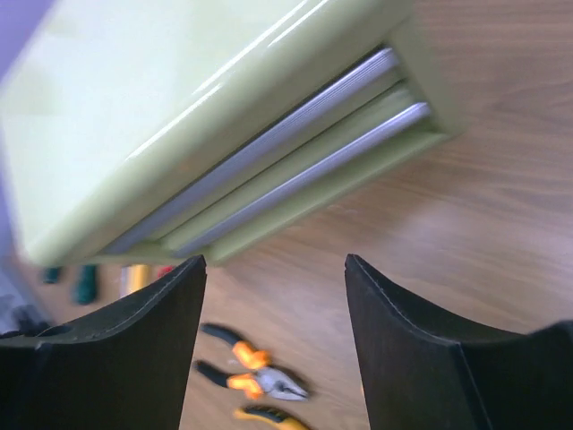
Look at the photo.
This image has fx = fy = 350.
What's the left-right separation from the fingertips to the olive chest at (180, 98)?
Should be 4.5 cm left.
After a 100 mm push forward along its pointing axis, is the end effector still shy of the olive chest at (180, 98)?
Nope
